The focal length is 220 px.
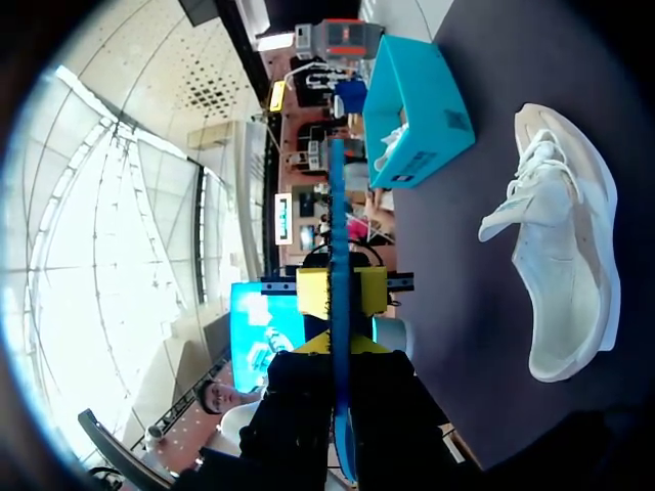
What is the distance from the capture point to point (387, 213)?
7.002ft

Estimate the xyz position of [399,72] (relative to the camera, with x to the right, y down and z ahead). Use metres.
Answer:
(0.109, -0.339, 0.291)

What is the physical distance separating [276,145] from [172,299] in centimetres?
587.5

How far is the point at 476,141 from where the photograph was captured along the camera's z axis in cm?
30.5

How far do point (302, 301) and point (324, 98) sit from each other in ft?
23.145

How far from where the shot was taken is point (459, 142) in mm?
322

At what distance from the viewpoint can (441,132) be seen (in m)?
0.302

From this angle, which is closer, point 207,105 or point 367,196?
point 367,196

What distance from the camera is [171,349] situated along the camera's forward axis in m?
3.736

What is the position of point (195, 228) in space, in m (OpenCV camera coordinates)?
(-4.405, -0.693, 5.427)

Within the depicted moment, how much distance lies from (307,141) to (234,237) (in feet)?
12.759

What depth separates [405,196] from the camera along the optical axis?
0.736m

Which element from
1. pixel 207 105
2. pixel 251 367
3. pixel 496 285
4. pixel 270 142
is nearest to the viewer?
pixel 496 285

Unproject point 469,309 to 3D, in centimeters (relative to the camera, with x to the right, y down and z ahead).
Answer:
(26.4, 12.0, 38.0)

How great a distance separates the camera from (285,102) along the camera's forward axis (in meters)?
5.515

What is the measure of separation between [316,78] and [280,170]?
135.21 inches

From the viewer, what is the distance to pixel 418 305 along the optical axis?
0.672 meters

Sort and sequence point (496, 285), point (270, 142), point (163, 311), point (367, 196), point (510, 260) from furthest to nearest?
1. point (270, 142)
2. point (163, 311)
3. point (367, 196)
4. point (496, 285)
5. point (510, 260)

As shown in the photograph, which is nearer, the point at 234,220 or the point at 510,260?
the point at 510,260

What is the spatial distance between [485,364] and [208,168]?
734.8cm

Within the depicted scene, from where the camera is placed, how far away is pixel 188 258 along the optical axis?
5.148 metres

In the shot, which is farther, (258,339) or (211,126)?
(211,126)

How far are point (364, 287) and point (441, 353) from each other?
516 mm
